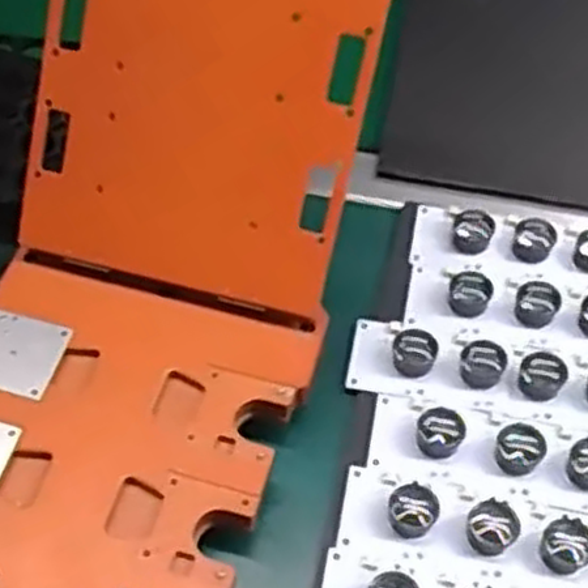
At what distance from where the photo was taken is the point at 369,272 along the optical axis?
1.732 feet

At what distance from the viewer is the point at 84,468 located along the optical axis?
0.421 metres

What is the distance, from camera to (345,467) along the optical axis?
1.501 ft

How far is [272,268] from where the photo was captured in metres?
0.458

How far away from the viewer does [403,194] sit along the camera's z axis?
58.2 centimetres

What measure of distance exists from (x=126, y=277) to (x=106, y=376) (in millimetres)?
55

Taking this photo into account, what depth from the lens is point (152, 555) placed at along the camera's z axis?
1.298 ft

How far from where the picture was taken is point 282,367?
45.3 centimetres

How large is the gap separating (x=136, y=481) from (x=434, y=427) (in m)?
0.149

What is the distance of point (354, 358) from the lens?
49.3 cm

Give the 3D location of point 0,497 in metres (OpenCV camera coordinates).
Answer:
(-0.133, 0.092, 0.407)

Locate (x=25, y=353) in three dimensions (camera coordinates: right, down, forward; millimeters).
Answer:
(-135, 30, 454)

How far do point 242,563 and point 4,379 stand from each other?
0.147m

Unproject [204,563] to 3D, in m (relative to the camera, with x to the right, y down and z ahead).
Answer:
(-0.039, 0.118, 0.395)

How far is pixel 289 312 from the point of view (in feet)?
1.518

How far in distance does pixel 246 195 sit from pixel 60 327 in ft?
0.376

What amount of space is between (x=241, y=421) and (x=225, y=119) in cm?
14.6

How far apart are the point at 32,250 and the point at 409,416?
21.3cm
